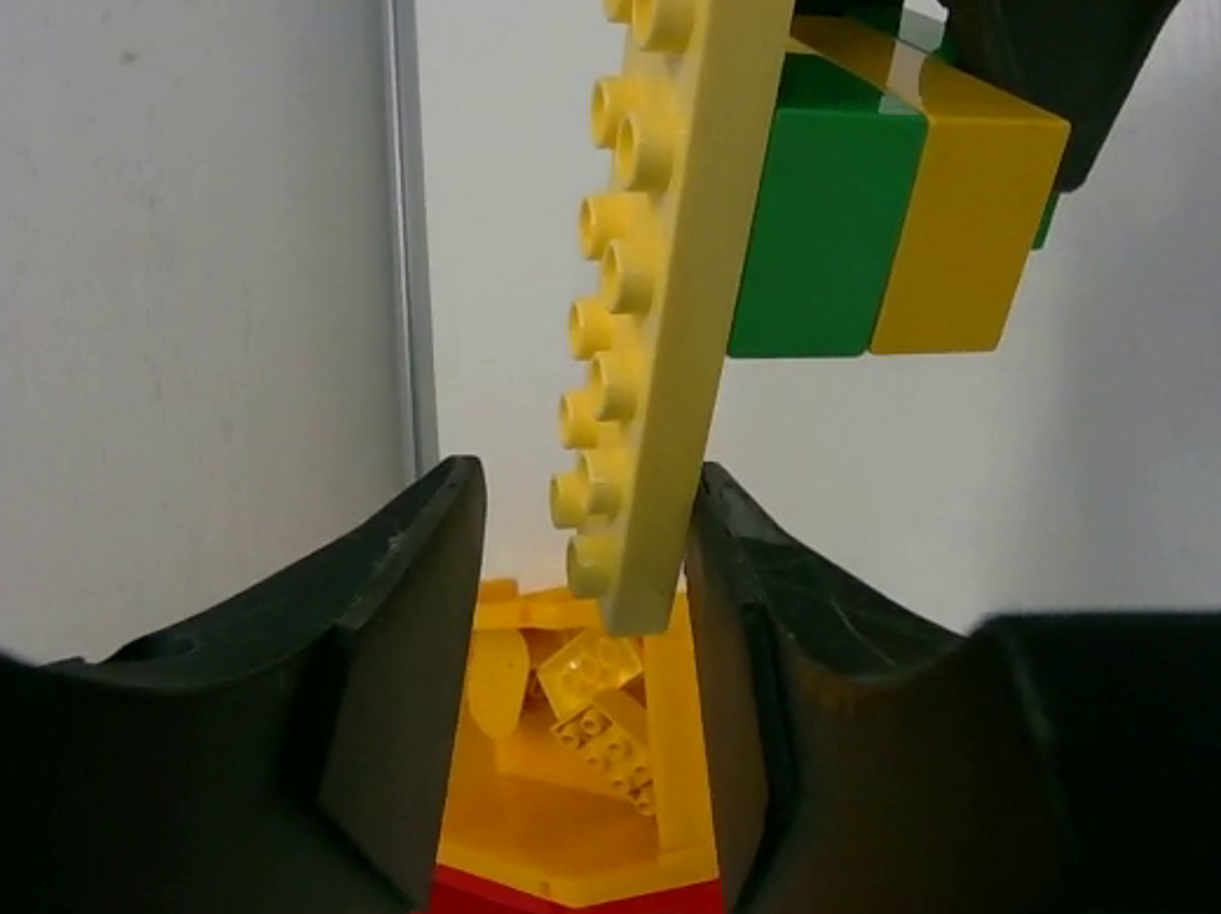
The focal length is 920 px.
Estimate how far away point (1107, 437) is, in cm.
31.1
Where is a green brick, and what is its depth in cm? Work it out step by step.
Pixel: (847, 144)
Endpoints: (799, 357), (859, 79)
Apparent span = √((859 - 799)² + (357 - 79)²) = 284 px
True span ≈ 3.4 cm
Distance from the camera = focal length · true span / apparent span = 920 · 3.4 / 284 = 11.0 cm
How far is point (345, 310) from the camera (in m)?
0.561
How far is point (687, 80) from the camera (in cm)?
9.7
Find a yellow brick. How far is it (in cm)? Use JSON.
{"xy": [992, 151], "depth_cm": 10.6}
